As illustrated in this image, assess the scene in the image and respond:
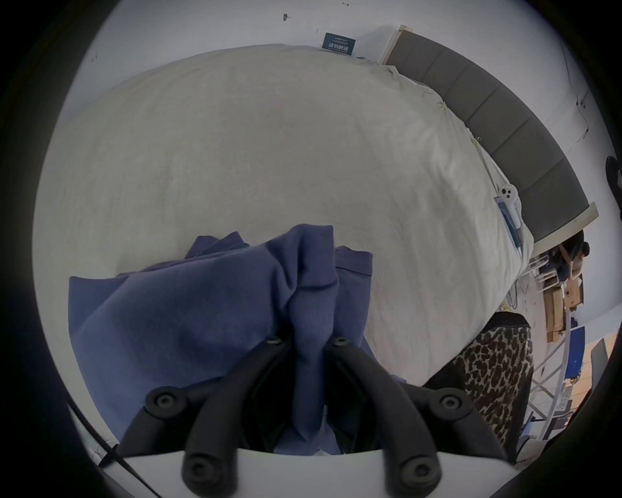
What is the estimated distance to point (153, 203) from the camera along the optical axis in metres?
0.136

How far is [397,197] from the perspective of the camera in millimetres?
210

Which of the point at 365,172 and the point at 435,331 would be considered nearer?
the point at 435,331

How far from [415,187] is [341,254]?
0.546 ft

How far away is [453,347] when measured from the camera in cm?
16.8

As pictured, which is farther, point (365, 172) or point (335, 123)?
point (335, 123)

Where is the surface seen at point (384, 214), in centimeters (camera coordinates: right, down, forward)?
(8.2, -4.0, 19.5)

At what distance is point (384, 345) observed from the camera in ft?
0.494

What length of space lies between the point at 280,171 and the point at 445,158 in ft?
1.150

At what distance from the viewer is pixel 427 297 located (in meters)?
0.177

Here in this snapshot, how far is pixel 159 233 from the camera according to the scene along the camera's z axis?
0.130 metres

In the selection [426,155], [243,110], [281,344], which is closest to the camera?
[281,344]

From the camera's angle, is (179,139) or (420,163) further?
(420,163)

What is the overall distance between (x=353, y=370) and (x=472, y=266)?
28.2 centimetres

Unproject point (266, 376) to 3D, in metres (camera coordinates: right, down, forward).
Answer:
(-0.018, 0.052, 0.062)

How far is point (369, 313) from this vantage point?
15.4 centimetres

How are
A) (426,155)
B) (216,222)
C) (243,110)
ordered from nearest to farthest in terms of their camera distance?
1. (216,222)
2. (243,110)
3. (426,155)

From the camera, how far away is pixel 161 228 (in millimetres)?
132

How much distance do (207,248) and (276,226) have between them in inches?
2.47

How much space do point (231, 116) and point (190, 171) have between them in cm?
11.0

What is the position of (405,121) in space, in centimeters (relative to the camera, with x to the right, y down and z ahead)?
(20.2, -27.6, 29.9)

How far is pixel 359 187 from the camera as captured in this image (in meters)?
0.199

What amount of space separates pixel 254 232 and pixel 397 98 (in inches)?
20.64
